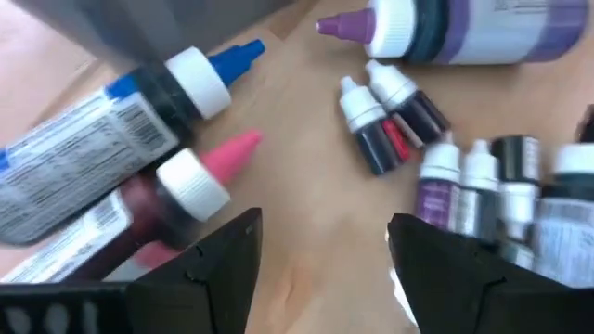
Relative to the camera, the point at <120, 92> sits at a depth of 10 cm.
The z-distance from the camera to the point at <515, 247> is 13 cm.
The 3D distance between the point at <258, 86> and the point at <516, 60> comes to 12 cm.
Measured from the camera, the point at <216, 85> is 12 cm away.
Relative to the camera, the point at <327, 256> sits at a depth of 14 cm.
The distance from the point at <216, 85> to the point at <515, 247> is 14 cm.
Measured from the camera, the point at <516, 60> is 14 cm away.
